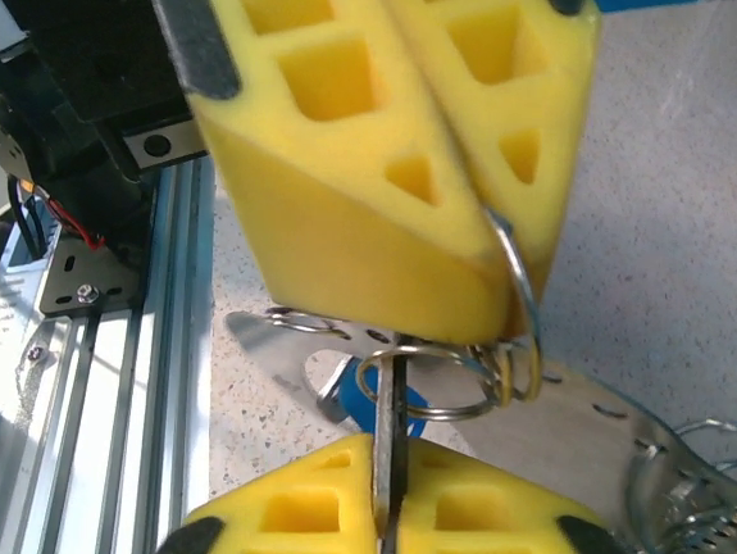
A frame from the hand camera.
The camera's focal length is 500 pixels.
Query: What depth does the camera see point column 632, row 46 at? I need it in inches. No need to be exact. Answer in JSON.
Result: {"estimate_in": 22}
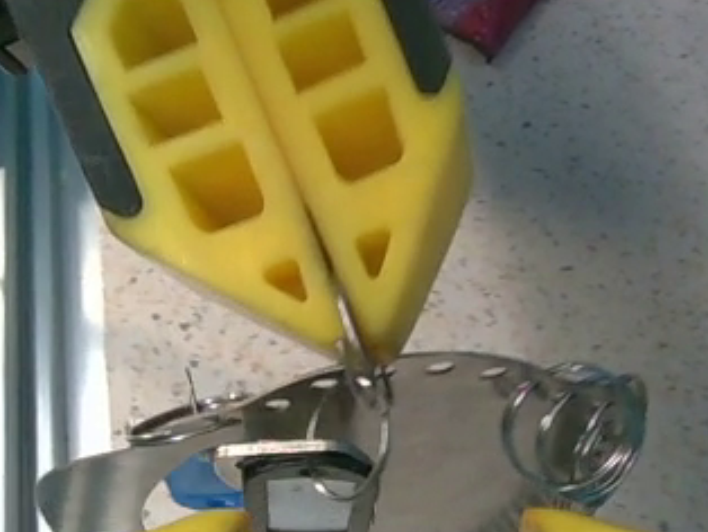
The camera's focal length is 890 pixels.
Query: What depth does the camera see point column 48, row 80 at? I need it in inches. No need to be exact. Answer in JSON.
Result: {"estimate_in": 5}
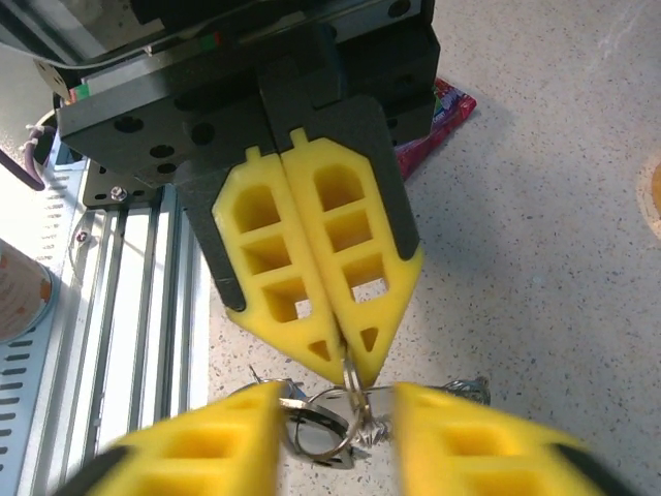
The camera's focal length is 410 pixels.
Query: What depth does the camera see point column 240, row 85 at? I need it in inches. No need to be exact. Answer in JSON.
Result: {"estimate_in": 4}
